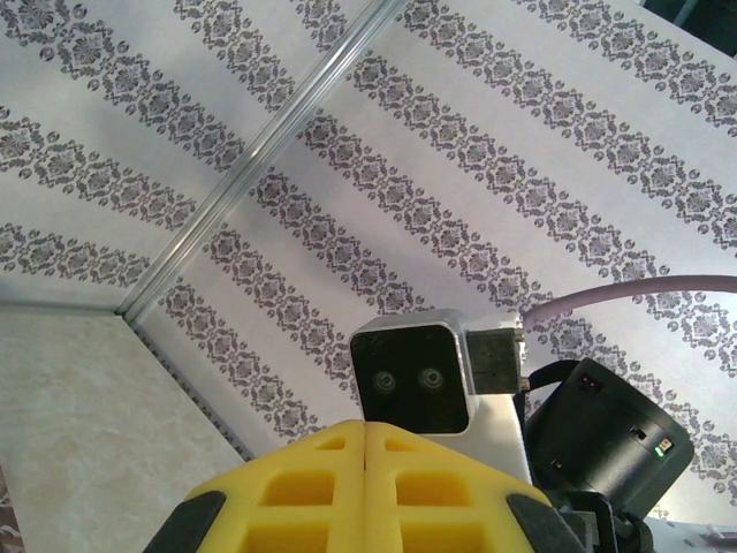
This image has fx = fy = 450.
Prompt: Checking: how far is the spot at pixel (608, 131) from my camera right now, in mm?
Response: About 693 mm

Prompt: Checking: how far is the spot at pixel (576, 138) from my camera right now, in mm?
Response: About 703 mm

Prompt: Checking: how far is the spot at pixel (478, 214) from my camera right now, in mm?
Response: About 729 mm

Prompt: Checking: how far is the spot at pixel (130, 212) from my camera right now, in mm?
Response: About 701 mm

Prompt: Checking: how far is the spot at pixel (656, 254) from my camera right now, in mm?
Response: About 662 mm

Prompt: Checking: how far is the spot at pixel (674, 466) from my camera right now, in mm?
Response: About 215 mm

